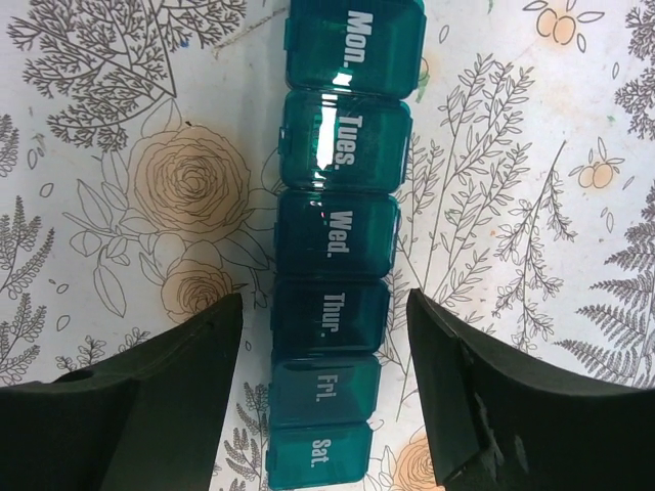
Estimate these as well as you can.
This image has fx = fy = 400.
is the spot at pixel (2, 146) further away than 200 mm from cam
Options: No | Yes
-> No
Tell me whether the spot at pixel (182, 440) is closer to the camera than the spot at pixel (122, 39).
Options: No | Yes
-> Yes
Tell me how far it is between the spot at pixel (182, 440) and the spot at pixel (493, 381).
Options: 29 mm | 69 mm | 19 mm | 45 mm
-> 69 mm
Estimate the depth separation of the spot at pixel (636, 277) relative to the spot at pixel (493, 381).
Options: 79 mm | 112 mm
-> 112 mm
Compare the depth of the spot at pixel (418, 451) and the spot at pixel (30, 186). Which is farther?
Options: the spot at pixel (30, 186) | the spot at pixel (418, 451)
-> the spot at pixel (418, 451)
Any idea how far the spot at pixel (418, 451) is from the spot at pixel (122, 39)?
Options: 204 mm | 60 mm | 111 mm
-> 204 mm
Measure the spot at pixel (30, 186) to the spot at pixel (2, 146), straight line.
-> 14 mm
